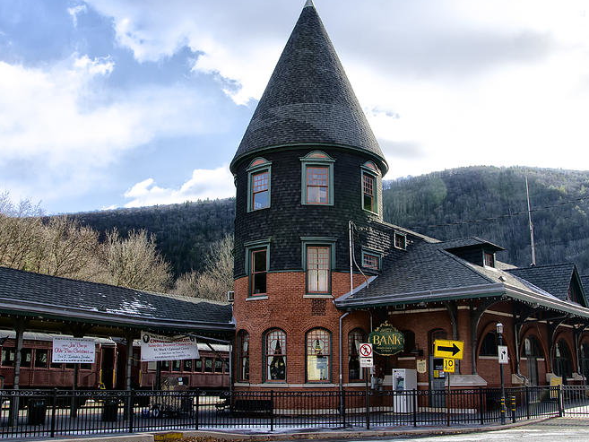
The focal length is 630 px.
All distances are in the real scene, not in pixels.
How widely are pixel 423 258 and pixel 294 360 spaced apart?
22.1ft

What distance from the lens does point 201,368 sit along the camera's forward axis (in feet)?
129

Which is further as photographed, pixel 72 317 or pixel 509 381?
pixel 509 381

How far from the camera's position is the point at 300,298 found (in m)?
24.8

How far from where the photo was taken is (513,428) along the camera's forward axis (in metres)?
19.6

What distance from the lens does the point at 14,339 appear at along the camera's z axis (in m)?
27.9

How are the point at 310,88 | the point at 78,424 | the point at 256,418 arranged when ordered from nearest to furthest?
the point at 78,424 < the point at 256,418 < the point at 310,88

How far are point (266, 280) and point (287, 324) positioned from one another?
2.04 m

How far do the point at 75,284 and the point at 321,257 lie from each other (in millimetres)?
9504

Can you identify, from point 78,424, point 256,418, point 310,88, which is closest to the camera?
point 78,424

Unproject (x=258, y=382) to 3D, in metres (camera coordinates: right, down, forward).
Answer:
(-1.40, 6.31, 24.83)

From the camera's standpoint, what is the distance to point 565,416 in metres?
22.9

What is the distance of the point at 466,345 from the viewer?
2249cm

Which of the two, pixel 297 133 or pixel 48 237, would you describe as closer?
pixel 297 133

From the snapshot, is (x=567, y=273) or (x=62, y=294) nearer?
(x=62, y=294)

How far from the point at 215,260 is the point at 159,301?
50575mm

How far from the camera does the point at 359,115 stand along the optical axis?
2804cm

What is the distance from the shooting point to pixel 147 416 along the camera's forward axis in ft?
75.8

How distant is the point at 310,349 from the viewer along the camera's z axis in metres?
24.5

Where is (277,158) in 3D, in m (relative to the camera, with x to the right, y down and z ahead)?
(-0.70, -2.62, 26.25)

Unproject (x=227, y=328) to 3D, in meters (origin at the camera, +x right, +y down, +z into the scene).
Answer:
(-2.83, 4.53, 26.74)

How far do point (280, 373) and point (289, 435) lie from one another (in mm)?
6851

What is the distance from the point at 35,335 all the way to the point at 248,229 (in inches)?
449
